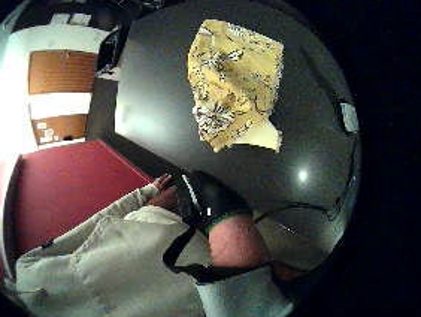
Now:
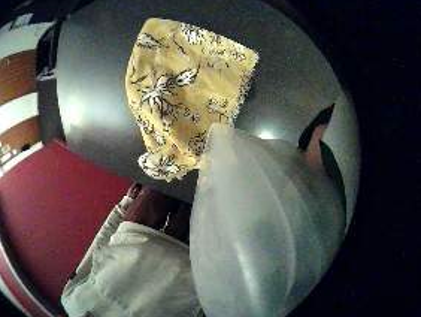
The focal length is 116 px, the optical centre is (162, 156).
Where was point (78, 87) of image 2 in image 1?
[140, 72]
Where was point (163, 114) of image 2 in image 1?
[220, 69]
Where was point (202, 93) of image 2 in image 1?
[248, 67]
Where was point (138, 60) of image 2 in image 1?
[199, 43]
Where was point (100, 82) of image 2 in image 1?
[162, 66]
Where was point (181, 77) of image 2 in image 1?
[231, 55]
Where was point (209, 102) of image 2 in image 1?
[254, 75]
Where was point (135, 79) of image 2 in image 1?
[196, 54]
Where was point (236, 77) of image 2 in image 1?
[271, 58]
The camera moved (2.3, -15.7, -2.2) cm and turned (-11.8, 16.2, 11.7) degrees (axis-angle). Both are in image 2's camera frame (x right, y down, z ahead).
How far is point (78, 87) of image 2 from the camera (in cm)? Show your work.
In image 1: (140, 72)
Lens distortion: too large to triangulate
Depth: about 31.5 cm
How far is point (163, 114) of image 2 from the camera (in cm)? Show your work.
In image 1: (220, 69)
Lens distortion: too large to triangulate
Depth: about 18.4 cm
